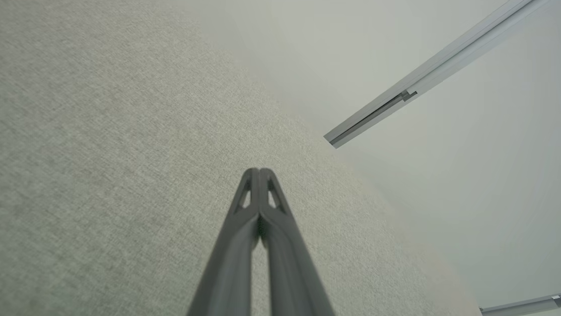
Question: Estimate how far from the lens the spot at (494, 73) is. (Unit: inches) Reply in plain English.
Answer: Around 23.3 in.

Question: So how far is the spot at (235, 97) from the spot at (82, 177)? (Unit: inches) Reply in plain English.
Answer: ~7.5 in

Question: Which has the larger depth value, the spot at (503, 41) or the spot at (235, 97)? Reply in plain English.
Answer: The spot at (503, 41) is further.

